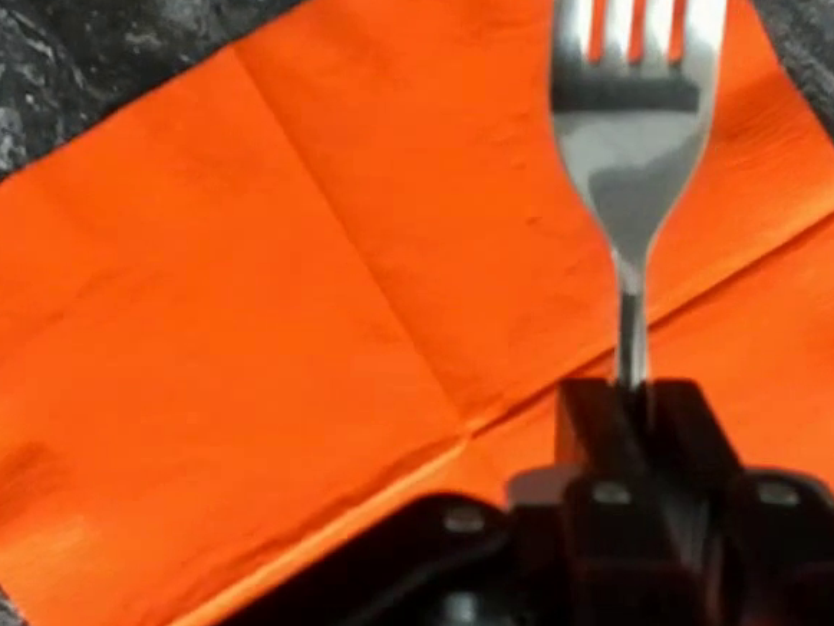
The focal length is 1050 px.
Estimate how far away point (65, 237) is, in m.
0.28
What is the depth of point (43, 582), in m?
0.28
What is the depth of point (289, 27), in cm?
27.6
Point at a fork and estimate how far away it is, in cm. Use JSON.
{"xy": [628, 96], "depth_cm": 17.4}
